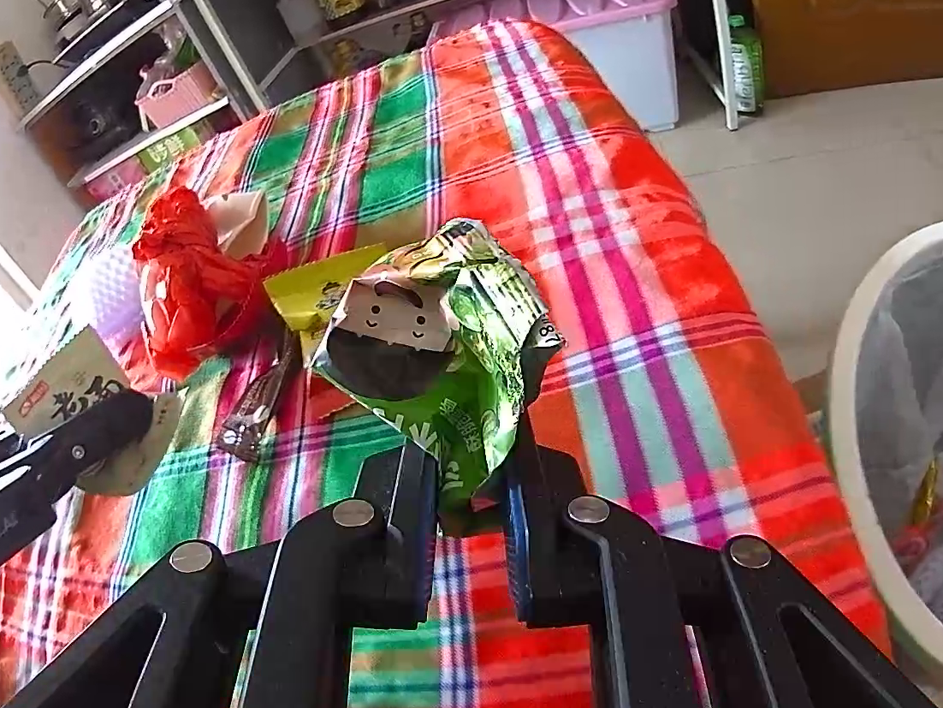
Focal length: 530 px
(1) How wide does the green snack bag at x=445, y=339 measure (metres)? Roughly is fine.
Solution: 0.04
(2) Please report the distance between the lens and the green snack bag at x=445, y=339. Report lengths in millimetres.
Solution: 94
